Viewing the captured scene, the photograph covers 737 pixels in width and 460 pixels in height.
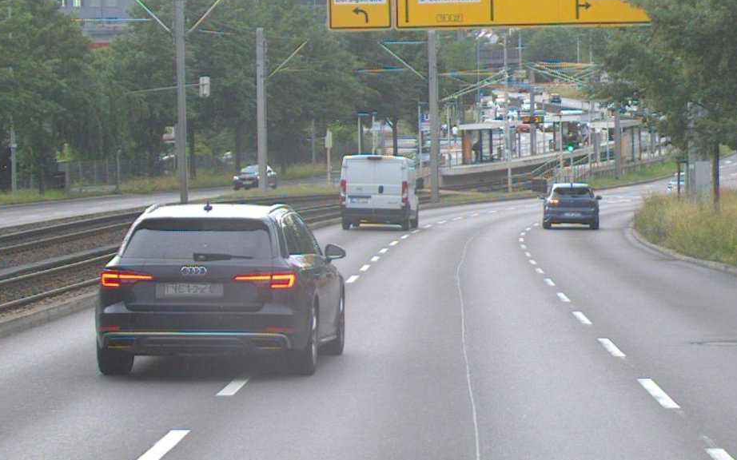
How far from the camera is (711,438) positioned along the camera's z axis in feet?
54.7

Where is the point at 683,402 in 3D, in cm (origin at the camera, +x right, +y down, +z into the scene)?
(223, 122, 1939)

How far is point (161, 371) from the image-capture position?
22848 mm

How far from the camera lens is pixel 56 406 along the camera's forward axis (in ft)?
62.6

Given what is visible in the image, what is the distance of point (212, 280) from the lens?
2108cm

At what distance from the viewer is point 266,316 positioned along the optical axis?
21046mm

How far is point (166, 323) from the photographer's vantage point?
69.1 feet

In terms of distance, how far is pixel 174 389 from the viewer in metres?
21.0

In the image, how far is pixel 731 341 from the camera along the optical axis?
89.3 ft

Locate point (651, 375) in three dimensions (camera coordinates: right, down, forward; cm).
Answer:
(232, 119, 2242)

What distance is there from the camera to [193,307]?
830 inches
